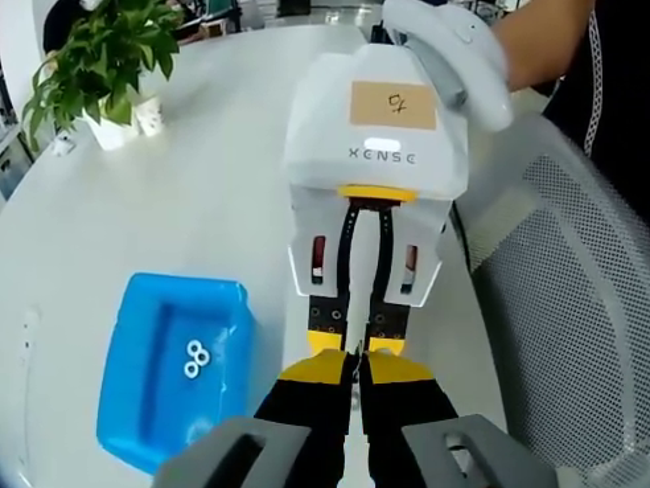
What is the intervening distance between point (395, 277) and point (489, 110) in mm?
98

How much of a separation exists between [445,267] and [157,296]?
0.294m

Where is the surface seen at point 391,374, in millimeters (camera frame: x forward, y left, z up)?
(86, -22, -45)

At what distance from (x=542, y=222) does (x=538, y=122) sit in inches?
4.20

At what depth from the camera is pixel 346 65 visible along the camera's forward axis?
0.079 meters

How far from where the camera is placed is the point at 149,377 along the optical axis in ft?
0.665

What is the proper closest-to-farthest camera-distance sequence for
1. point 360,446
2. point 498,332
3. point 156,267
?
point 360,446 < point 498,332 < point 156,267

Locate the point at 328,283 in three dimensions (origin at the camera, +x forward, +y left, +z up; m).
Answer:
(0.153, -0.002, -0.022)

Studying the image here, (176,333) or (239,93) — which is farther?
(239,93)

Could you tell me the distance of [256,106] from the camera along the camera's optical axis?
50.6 centimetres

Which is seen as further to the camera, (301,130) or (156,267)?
(156,267)

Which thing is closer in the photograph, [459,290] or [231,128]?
[459,290]

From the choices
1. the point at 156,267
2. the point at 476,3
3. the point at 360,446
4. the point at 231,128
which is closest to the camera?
the point at 360,446

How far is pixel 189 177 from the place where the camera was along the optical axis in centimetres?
37.5

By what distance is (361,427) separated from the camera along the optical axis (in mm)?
185

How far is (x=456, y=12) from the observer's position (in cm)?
6.5

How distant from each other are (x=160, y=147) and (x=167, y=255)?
0.274m

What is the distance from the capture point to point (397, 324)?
15.0cm

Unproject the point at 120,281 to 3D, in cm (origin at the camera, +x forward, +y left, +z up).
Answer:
(27.0, 24.9, -4.8)

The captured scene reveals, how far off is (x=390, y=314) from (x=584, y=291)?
0.189 m

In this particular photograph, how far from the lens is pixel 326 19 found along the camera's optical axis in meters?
3.598

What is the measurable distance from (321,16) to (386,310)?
5373 millimetres

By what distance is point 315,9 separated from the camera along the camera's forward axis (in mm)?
3918
